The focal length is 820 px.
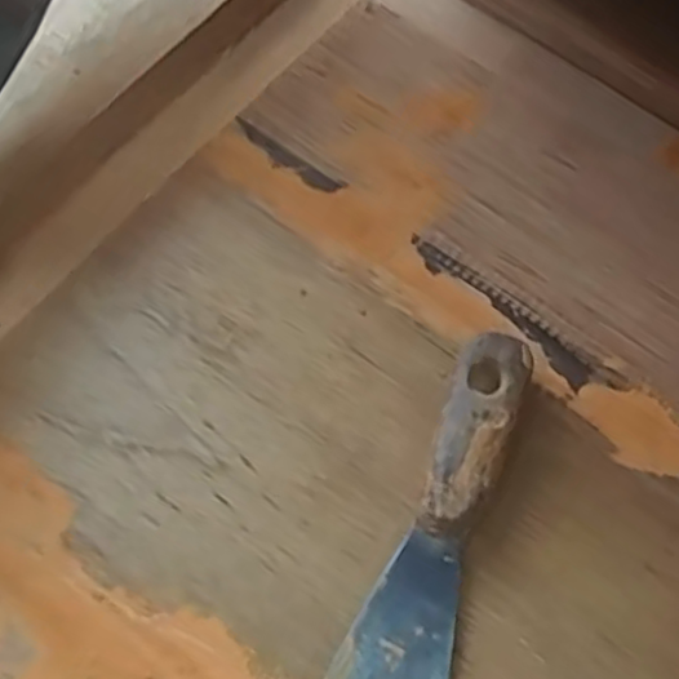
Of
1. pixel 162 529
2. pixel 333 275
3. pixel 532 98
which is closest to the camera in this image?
pixel 162 529

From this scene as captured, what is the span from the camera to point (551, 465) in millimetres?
304

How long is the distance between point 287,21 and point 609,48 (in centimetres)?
15.5

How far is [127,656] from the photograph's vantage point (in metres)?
0.29

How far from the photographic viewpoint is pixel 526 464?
30.5 cm

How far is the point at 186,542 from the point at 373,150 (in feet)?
0.61

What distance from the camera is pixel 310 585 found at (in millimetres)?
296

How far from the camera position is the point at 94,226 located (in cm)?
36.5

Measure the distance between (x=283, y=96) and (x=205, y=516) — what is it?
0.635 feet

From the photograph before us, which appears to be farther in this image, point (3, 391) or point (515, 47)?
point (515, 47)

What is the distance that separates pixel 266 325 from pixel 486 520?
118 millimetres

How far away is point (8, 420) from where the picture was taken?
334mm

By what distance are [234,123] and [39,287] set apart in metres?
0.11

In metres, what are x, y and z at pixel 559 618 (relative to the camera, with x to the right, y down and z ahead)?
(0.079, 0.101, 0.283)

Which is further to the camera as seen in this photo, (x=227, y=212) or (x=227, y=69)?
(x=227, y=69)

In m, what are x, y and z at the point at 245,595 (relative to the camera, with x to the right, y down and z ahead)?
(-0.034, 0.093, 0.298)

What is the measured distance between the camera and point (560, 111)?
1.247ft

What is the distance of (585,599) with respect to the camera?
0.933 ft

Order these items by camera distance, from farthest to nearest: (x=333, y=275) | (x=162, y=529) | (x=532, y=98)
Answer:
1. (x=532, y=98)
2. (x=333, y=275)
3. (x=162, y=529)

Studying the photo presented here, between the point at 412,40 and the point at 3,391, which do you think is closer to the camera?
the point at 3,391

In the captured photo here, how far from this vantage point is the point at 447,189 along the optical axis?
35.8 centimetres

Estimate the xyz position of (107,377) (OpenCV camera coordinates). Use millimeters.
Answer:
(-91, 16, 337)

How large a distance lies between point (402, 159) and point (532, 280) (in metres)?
0.08
